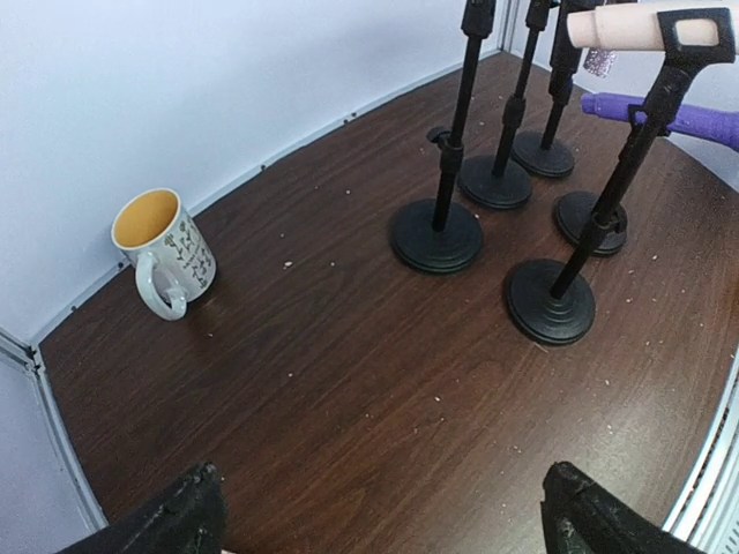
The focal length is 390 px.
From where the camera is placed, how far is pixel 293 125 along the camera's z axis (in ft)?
1.915

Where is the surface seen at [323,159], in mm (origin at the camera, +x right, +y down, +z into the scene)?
(-85, -198, 570)

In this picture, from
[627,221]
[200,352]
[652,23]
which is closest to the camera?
[652,23]

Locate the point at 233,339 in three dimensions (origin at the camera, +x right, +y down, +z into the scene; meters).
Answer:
(-0.164, 0.058, 0.414)

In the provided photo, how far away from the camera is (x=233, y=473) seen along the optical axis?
1.104ft

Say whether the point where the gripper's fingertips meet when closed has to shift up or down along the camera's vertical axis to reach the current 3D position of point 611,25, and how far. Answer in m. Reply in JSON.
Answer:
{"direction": "up", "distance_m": 0.215}

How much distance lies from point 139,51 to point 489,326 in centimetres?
51.7

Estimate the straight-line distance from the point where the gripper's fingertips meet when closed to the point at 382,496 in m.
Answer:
0.271

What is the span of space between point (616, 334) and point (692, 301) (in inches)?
6.22

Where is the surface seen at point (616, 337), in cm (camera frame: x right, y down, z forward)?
(28.0, 5.8, 40.1)

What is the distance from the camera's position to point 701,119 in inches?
10.59

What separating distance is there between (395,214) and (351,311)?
0.153 m

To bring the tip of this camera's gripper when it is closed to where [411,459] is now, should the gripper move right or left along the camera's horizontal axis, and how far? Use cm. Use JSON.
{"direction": "right", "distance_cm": 2.9}

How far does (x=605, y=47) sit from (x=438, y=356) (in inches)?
12.60

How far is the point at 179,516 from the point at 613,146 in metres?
0.774

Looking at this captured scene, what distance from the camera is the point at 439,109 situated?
640 millimetres

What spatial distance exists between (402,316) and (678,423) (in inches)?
13.91

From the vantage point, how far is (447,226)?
46.6 cm

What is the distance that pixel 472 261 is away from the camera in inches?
17.88

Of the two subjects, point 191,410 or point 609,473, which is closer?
point 609,473

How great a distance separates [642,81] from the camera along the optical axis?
63.4 centimetres

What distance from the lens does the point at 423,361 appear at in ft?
1.302

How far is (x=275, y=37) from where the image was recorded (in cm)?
45.4

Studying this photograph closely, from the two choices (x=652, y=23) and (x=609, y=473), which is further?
(x=609, y=473)

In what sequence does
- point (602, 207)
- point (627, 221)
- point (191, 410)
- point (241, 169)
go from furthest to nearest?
1. point (241, 169)
2. point (627, 221)
3. point (191, 410)
4. point (602, 207)

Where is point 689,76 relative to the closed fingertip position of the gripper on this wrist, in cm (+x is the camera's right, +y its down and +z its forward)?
(19.2, -18.5, 7.0)

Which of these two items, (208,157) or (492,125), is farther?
(492,125)
